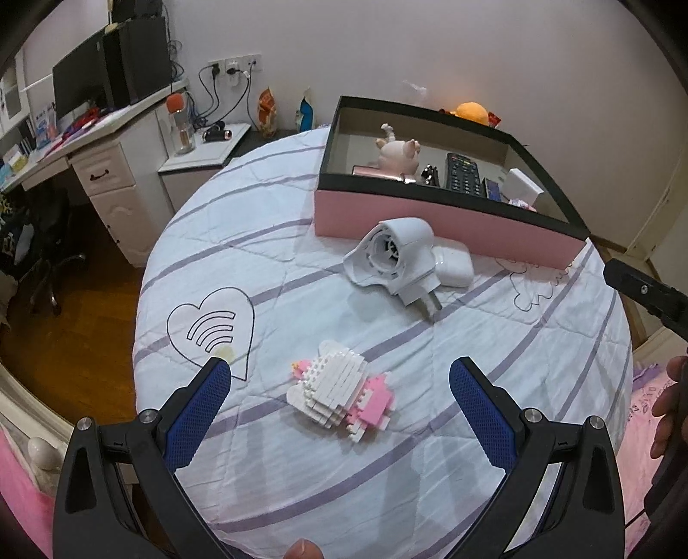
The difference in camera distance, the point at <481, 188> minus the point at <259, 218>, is 39 millimetres.
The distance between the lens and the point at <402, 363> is 156 millimetres.
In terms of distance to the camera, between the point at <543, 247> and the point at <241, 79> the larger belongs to the point at <241, 79>.
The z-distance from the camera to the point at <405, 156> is 222 millimetres.
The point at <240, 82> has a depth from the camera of 849 millimetres.
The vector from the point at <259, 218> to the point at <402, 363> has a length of 167 millimetres.
